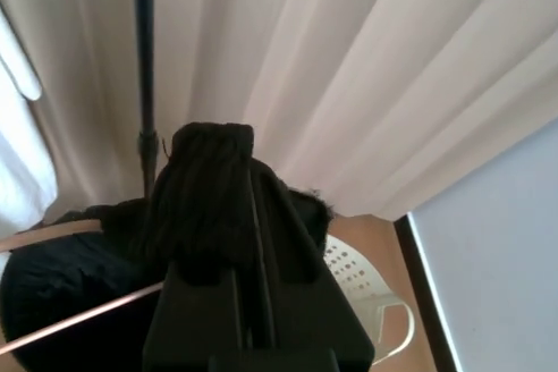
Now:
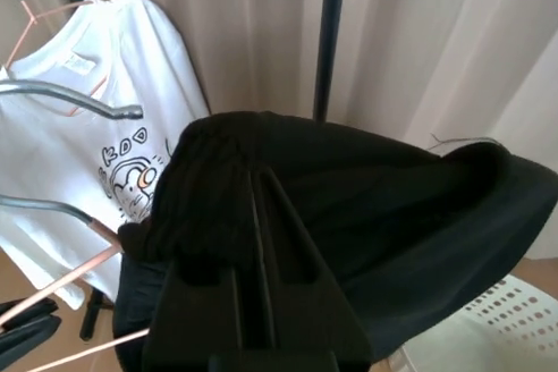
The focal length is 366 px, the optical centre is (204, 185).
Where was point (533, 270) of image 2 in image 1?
[345, 228]
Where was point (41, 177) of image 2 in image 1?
out of view
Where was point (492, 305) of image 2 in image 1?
hidden
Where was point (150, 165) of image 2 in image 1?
out of view
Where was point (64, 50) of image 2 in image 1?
out of view
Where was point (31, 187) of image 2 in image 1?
out of view
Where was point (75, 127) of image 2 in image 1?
out of view
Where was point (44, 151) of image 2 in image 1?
out of view
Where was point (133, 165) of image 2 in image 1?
out of view
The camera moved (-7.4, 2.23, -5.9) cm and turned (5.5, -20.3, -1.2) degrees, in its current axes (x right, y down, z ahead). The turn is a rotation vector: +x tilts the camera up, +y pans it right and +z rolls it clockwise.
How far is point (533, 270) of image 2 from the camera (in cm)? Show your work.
Match in image 1: (345, 228)
Lens distortion: too large to triangulate
Estimated depth ≈ 121.8 cm
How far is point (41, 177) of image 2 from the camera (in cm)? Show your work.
Match in image 1: out of view, so can't triangulate
Estimated depth ≈ 67.9 cm
